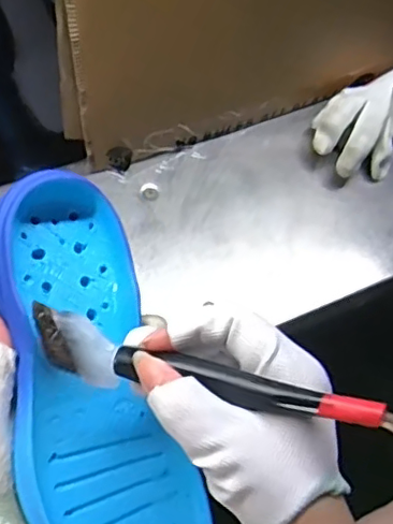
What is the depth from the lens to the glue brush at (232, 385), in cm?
28.2
